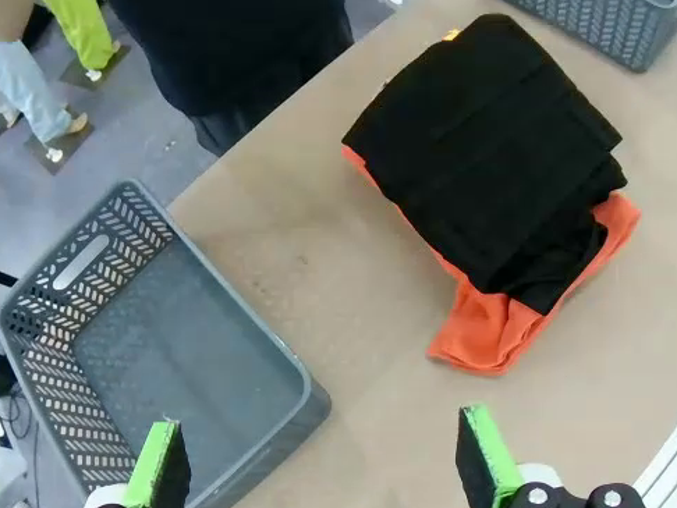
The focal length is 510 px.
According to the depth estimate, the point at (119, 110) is 2033 mm from the camera.
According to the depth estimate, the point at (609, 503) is 87 mm from the camera.
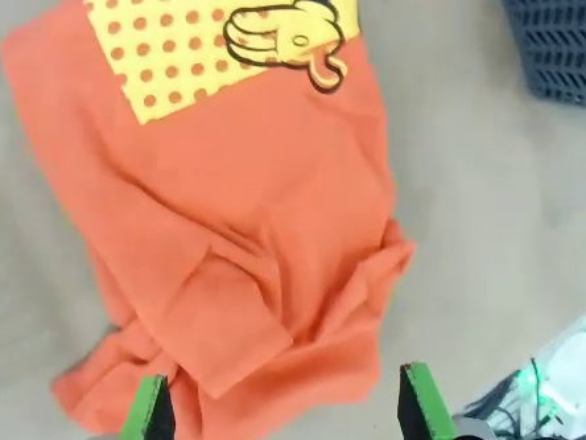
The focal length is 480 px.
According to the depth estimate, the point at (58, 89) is 210 mm from the camera.
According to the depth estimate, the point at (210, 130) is 237 mm from the camera.
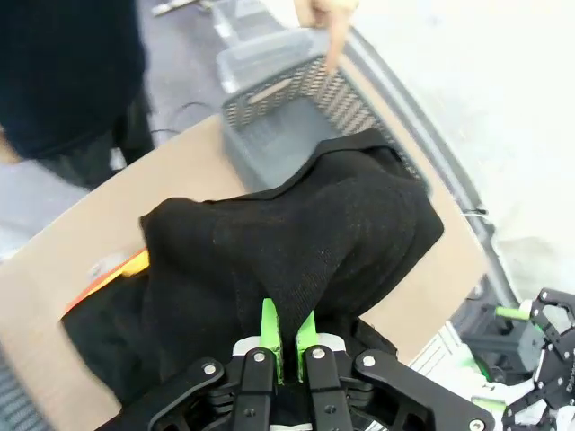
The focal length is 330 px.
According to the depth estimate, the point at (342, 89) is 519 mm from the camera.
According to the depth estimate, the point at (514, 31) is 978 mm from the camera.
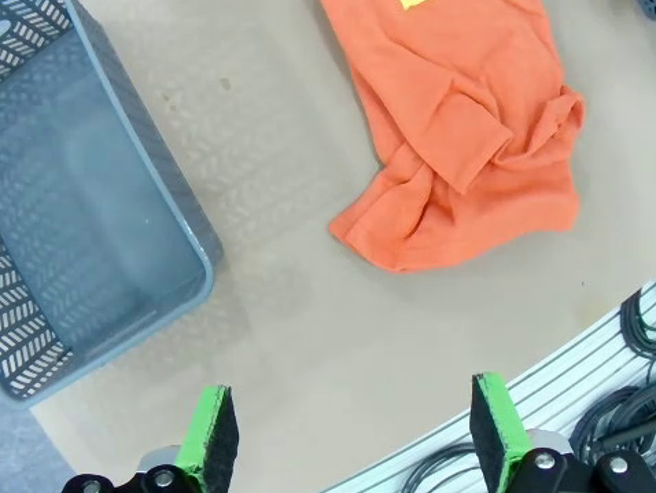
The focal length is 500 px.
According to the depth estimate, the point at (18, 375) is 365 mm from the camera.
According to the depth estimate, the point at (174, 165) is 430 mm from the camera.
